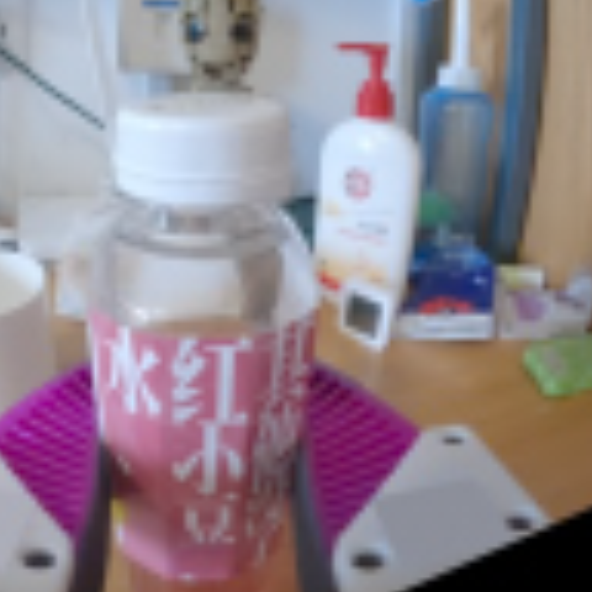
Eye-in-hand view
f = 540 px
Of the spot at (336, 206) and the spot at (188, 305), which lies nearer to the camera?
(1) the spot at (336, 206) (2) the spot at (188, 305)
(2) the spot at (188, 305)

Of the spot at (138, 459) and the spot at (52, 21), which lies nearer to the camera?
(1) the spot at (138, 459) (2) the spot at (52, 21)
(1) the spot at (138, 459)

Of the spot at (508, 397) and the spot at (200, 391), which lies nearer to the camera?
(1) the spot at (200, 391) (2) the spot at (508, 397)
(1) the spot at (200, 391)

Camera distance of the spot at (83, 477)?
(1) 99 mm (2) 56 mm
(1) 99 mm

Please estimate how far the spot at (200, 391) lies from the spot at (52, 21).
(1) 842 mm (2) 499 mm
(2) 499 mm

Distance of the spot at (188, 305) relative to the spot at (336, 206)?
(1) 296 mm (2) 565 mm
(1) 296 mm

